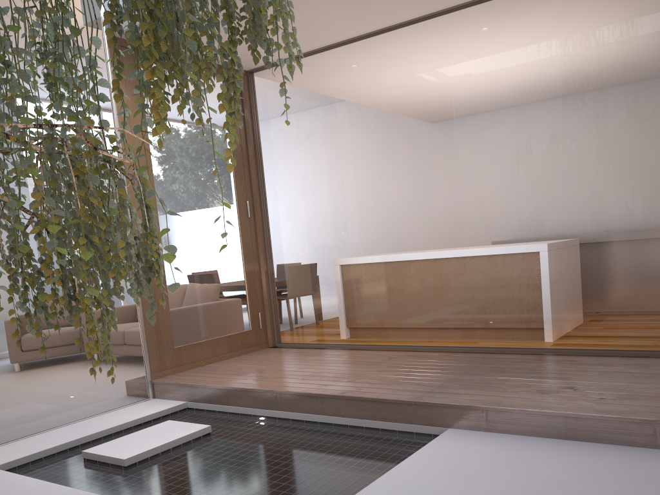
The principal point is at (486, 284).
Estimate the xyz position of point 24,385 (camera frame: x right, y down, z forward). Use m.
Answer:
(-2.79, 0.62, 3.31)

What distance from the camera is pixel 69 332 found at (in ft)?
11.6

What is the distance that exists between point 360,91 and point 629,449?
3335 mm

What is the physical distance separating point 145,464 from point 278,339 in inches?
85.2

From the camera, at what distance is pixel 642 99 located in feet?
10.8

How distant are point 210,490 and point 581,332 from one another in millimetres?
2311

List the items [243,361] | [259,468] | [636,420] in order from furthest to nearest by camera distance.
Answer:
[243,361]
[259,468]
[636,420]

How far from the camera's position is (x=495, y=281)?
12.8 feet

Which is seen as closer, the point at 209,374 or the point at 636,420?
the point at 636,420

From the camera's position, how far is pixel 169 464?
111 inches

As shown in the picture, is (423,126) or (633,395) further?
(423,126)

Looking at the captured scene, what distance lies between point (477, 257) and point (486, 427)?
4.95 feet

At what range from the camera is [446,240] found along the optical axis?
13.3 feet

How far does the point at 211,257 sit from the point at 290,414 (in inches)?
71.9

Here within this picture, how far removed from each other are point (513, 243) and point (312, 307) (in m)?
1.99

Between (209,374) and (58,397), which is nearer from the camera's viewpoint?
(58,397)

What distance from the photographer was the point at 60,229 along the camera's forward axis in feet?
5.20

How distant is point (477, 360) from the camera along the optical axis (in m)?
3.72

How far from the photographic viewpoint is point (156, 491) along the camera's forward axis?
2495 mm

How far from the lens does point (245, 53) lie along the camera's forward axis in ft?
14.2

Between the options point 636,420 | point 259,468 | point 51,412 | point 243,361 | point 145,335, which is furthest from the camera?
point 243,361

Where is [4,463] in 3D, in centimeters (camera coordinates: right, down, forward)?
(-255, 96, 291)

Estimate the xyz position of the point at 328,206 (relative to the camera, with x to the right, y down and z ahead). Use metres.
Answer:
(-1.30, -0.65, 4.52)
